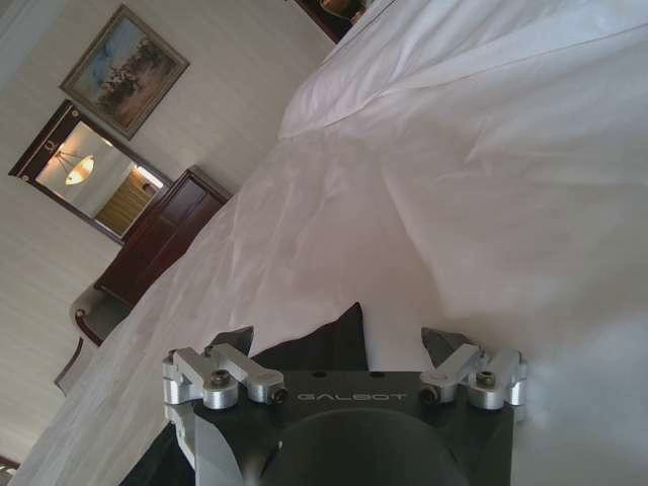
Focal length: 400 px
How far is the point at (109, 287) from me, looking through this camera? (in feet) Number only.
9.9
So how much further back is the point at (264, 113) than the point at (538, 357), then? (in feet) Number only.
10.5
depth from camera for the point at (551, 30)
(in feet) Number only.
0.8
Next, the distance between the point at (551, 30) and the point at (109, 287). (in feet) Number only.
10.9
the depth at the point at (83, 155)? (in feet) Number only.
10.3
So how far away from us is the point at (227, 245) in this picture? (in feet) Number only.
2.6
distance from camera to the point at (217, 80)? (in feet) Number only.
10.5
